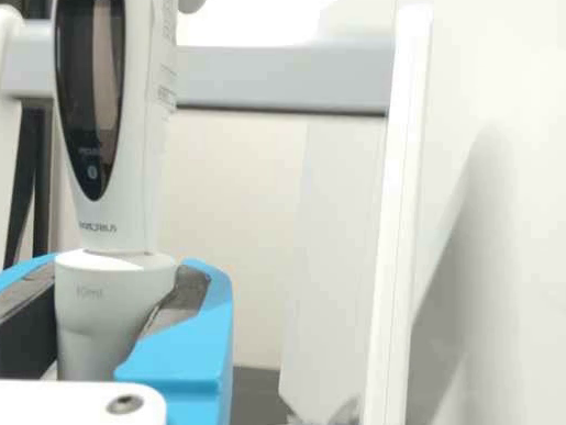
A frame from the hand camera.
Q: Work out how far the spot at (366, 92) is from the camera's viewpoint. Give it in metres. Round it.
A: 0.28 m
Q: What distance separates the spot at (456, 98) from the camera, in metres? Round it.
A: 0.34 m
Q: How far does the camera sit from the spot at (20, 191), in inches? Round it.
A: 41 in
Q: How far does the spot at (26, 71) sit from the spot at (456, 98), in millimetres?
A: 286 mm
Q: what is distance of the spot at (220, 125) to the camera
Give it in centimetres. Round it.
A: 108 cm
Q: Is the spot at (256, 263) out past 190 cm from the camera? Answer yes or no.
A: no
